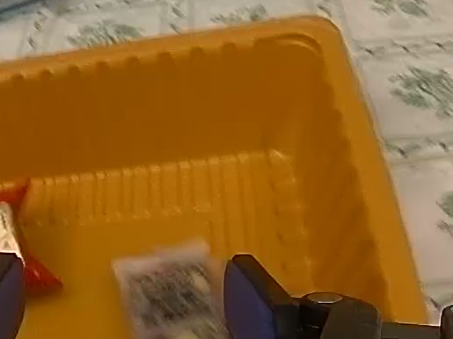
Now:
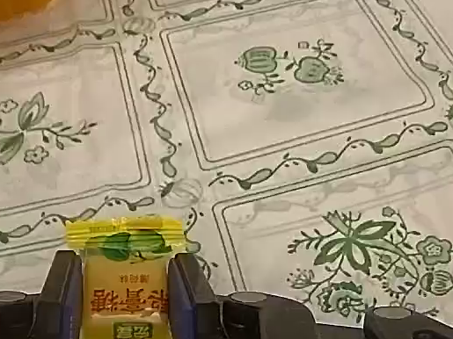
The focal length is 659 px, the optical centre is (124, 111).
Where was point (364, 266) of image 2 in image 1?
out of view
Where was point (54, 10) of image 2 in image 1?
out of view
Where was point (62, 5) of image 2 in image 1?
out of view
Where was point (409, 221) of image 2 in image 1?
out of view
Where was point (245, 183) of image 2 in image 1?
out of view
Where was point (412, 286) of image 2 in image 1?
out of view
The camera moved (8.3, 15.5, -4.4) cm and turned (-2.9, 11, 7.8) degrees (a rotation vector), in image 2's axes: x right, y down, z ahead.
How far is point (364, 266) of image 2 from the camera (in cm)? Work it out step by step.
In image 1: out of view, so can't triangulate
Depth: about 17.5 cm
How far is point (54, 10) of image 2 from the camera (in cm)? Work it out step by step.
In image 1: out of view, so can't triangulate
Depth: about 28.0 cm
